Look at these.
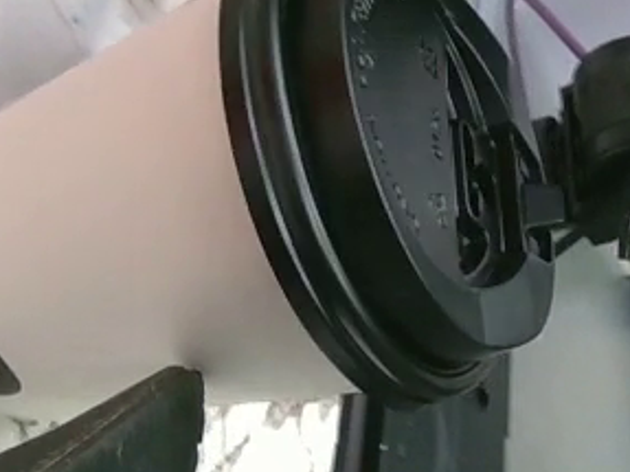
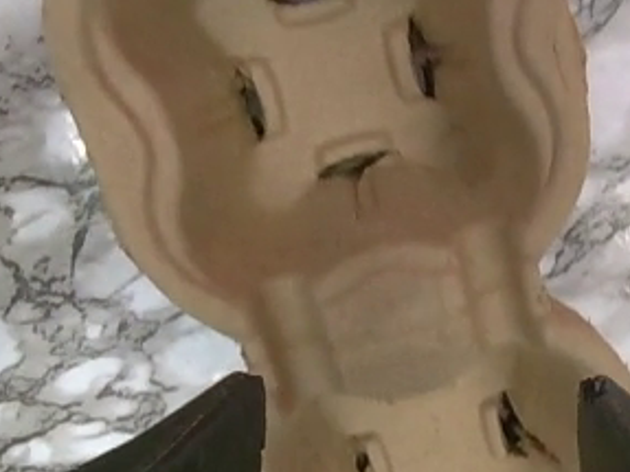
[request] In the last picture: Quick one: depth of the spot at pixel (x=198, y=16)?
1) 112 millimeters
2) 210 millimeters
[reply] 2)
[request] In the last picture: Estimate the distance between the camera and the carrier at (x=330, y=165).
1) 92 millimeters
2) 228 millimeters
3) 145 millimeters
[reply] 2)
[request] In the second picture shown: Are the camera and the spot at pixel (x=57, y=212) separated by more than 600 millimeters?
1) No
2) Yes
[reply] 1)
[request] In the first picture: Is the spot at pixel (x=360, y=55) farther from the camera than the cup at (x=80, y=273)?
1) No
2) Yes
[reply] 1)
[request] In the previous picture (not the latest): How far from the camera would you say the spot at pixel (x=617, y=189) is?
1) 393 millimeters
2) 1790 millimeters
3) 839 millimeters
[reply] 1)
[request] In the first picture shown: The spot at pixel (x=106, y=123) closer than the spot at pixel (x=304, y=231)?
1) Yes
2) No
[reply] 2)
